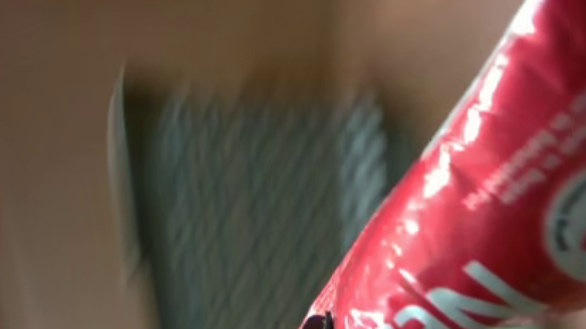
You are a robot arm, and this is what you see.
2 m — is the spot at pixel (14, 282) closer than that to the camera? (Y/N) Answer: Y
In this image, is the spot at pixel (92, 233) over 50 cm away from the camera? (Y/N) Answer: Y
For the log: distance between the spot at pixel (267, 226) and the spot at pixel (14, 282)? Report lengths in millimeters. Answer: Approximately 651 mm.
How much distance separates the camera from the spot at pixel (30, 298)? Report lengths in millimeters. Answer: Maybe 868 mm.
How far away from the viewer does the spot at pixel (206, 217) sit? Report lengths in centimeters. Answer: Somewhere near 42.1 cm.
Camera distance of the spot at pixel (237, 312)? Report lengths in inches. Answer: 17.3 in or so.
